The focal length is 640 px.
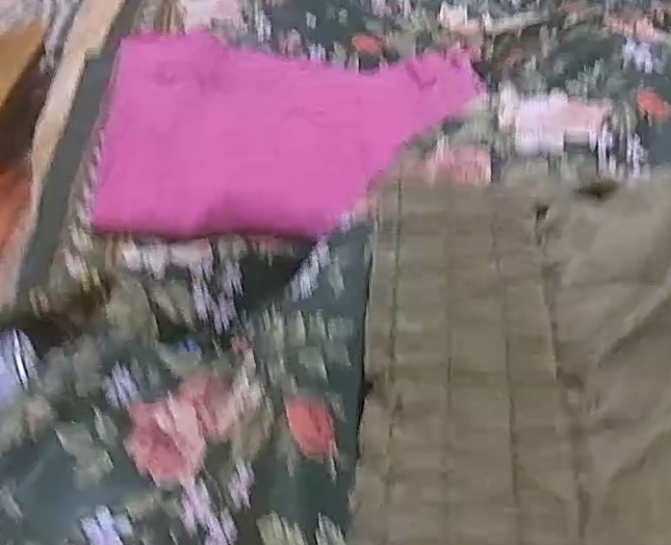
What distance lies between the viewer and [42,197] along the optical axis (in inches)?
14.17

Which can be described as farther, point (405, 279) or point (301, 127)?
point (301, 127)

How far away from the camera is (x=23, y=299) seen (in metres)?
0.288

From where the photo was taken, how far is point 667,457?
0.436 feet

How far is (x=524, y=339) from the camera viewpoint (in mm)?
166

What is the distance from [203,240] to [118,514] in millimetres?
160

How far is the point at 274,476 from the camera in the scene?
0.601 ft

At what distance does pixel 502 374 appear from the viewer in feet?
0.520

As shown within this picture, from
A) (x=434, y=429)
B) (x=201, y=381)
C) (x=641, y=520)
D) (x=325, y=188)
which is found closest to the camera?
(x=641, y=520)

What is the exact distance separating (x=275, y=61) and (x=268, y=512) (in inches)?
13.75

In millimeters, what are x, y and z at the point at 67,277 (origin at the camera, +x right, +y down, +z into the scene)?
(-139, -3, 312)

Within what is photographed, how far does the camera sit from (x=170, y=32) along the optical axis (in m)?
0.465

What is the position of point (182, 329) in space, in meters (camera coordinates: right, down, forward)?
(-0.073, 0.025, 0.300)

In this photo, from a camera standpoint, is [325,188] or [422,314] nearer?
[422,314]

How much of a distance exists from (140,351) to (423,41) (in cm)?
37.4

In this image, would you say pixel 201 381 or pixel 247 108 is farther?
pixel 247 108

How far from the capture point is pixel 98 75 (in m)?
0.427

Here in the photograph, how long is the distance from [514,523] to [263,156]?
0.949 ft

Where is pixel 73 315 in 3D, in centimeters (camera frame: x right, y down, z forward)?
(-12.5, 1.5, 28.8)

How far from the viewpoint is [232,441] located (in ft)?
0.662

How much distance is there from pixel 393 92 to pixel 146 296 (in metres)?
0.238

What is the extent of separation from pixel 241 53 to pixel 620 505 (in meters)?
0.397

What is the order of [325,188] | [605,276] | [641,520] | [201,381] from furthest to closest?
[325,188]
[201,381]
[605,276]
[641,520]
